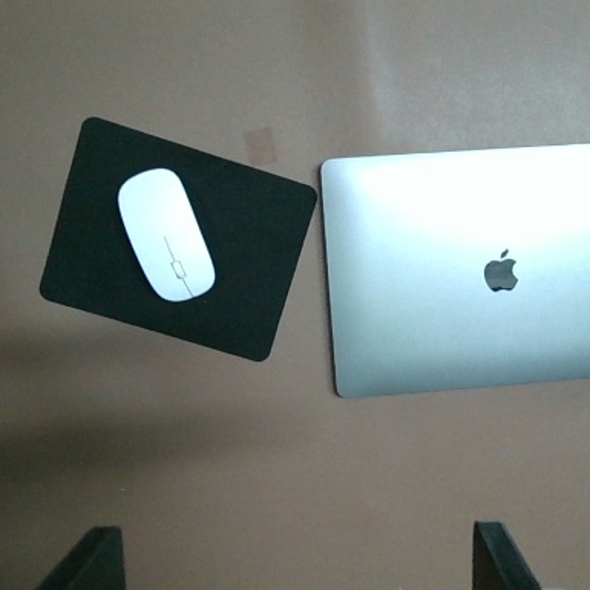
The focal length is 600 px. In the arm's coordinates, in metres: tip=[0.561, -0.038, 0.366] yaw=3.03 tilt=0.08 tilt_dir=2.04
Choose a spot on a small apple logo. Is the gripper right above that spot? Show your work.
Small apple logo: pixel (498, 275)
Going straight down, the gripper lands at: (308, 318)
Error right in the image ≈ 0.170 m
Error up in the image ≈ 0.034 m
Image right, in the arm's axes = (cos(yaw), sin(yaw)) = (cos(3.03), sin(3.03)) = (-0.994, 0.111)
Image up, in the arm's axes = (-sin(yaw), cos(yaw)) = (-0.111, -0.994)
Move = error right × image right + error up × image up = 0.170 × (-0.994, 0.111) + 0.034 × (-0.111, -0.994) = (-0.173, -0.015) m
New position = tip + move = (0.561, -0.038) + (-0.173, -0.015) = (0.388, -0.053) m
Length of the move = √((-0.173)² + (-0.015)²) = 0.174 m
Lined up (within 0.02 m)? 0.174 ≥ 0.02, so no
